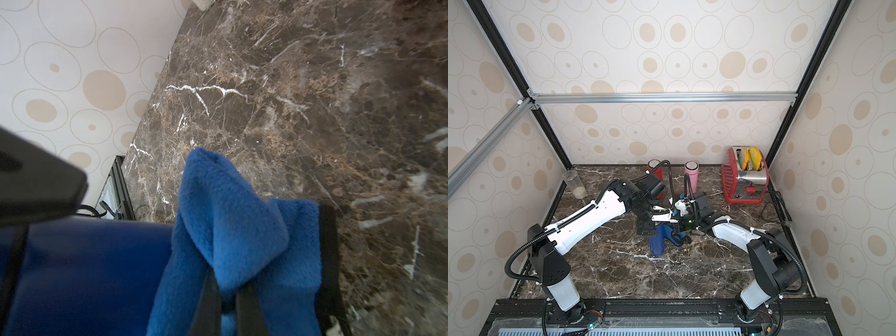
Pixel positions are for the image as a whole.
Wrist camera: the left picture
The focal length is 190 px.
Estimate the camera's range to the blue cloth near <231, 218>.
It's about 75 millimeters away.
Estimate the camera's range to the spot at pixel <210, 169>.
It's about 82 millimeters away.
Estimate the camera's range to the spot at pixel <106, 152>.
It's about 639 millimeters away.
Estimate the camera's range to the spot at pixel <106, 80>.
It's about 543 millimeters away.
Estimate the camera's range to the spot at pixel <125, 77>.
It's about 563 millimeters away.
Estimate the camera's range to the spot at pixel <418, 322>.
It's about 122 millimeters away.
